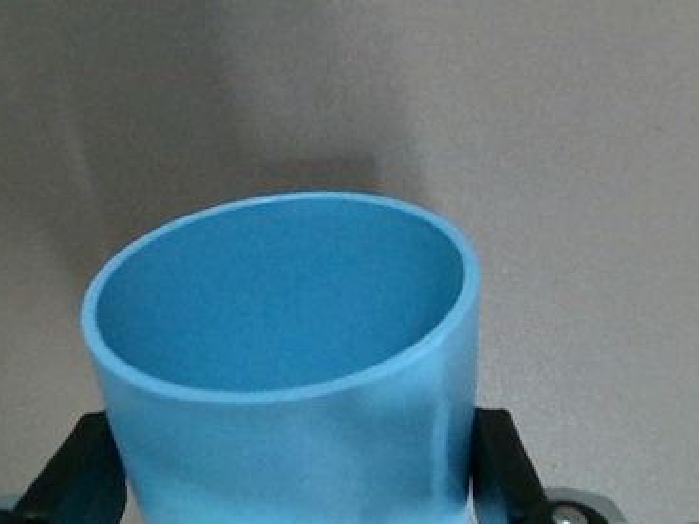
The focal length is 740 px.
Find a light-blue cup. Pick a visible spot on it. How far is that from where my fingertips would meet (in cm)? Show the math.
Where the fingertips would meet: pixel (298, 437), depth ~ 16.4 cm
Light-blue cup: pixel (280, 338), depth ~ 17.3 cm
Forward = object depth - fingertip depth = 17.3 - 16.4 = 0.9 cm
Right of the fingertips ~ -0.5 cm
Down from the fingertips ~ -2.0 cm
Total distance = sqrt(forward**2 + right**2 + down**2) = sqrt(0.9**2 + (-0.5)**2 + (-2.0)**2) = 2.2 cm
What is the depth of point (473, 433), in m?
0.146
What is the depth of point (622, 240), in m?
0.214
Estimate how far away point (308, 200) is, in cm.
16.8
